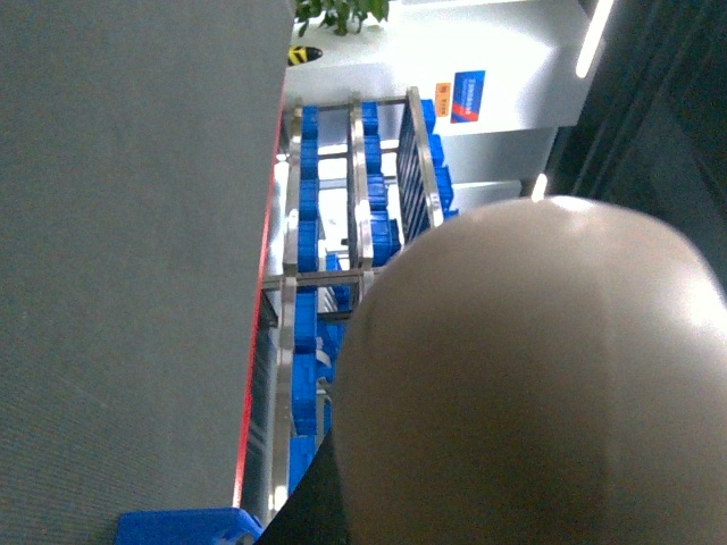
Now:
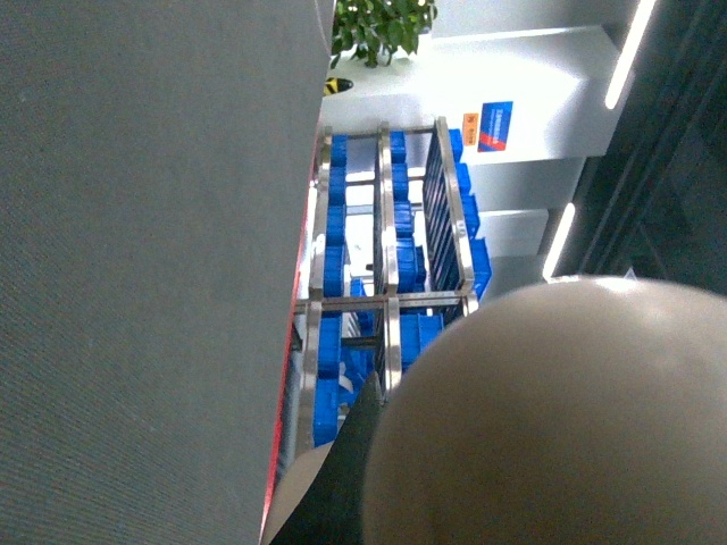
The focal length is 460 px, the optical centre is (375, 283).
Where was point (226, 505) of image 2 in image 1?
[192, 480]
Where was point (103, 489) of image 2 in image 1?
[49, 469]
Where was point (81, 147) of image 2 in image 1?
out of view
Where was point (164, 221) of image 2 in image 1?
[108, 188]
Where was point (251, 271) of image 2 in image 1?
[212, 243]
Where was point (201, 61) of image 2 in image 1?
[145, 16]
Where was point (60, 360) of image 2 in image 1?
out of view
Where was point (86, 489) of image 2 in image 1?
[28, 469]
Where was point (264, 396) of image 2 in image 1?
[230, 370]
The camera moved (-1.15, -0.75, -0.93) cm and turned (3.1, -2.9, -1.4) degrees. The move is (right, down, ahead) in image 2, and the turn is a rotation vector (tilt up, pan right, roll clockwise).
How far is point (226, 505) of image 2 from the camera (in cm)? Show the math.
In image 1: (192, 480)
Lens distortion: small
With the camera's turn undone = (192, 480) rotated by (-3.1, 2.9, 1.4) degrees = (209, 502)
Parallax in x = 209 − 226 = -17 px
Pixels from centre = 209 − 375 = -166 px
Depth = (focal length × move right − pixels from centre × move ahead) / parallax = (460 × (-1.15) − (-166) × (-0.93)) / (-17) = (-529 − 154.38) / (-17) = -683.38 / (-17) = 40.2 cm
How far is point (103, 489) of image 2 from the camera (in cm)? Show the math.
In image 1: (49, 469)
Lens distortion: small
With the camera's turn undone = (49, 469) rotated by (-3.1, 2.9, 1.4) degrees = (71, 484)
Parallax in x = 71 − 103 = -32 px
Pixels from centre = 71 − 375 = -304 px
Depth = (focal length × move right − pixels from centre × move ahead) / parallax = (460 × (-1.15) − (-304) × (-0.93)) / (-32) = (-529 − 282.72) / (-32) = -811.72 / (-32) = 25.4 cm
